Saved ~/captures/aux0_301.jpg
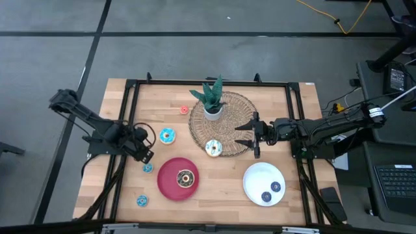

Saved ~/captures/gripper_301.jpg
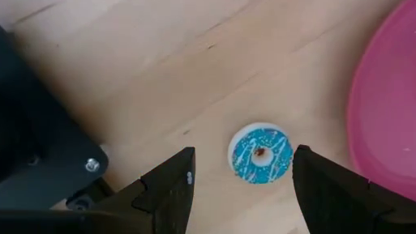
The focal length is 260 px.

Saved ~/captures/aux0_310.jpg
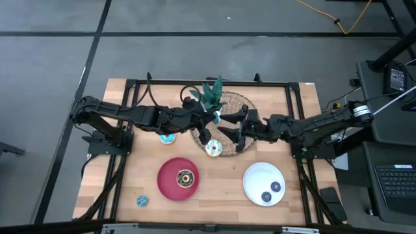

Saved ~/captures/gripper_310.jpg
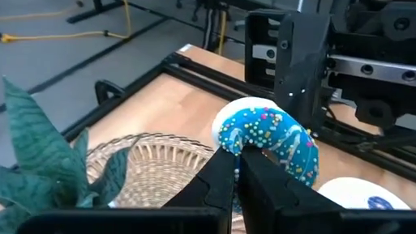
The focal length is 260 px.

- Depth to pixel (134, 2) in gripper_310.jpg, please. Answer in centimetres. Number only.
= 338
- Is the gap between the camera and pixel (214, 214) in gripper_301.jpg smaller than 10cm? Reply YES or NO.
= NO
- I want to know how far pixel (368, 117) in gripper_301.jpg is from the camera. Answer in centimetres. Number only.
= 20
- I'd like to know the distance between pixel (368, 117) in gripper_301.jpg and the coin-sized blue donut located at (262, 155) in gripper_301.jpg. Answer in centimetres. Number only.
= 9
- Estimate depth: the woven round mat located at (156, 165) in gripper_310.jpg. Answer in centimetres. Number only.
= 49
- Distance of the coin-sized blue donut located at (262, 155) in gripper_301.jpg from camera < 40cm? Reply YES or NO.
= YES
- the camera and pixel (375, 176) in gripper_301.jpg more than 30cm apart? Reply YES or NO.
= NO
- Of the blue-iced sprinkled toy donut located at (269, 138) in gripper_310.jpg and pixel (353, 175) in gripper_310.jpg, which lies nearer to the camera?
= blue-iced sprinkled toy donut located at (269, 138) in gripper_310.jpg
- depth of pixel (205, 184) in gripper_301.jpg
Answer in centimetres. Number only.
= 22
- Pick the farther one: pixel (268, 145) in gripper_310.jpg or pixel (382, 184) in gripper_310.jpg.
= pixel (382, 184) in gripper_310.jpg
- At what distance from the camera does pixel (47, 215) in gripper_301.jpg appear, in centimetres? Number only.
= 3
